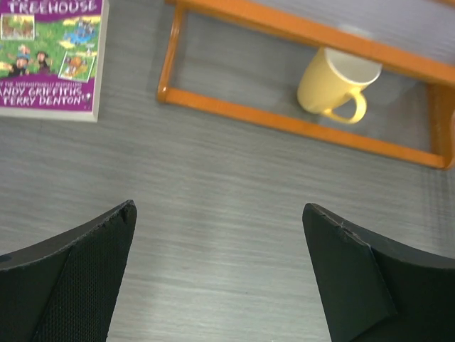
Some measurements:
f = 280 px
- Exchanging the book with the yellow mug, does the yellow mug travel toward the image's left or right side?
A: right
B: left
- B
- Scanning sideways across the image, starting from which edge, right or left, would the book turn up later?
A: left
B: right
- B
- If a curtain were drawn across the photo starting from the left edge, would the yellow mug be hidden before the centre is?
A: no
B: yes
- A
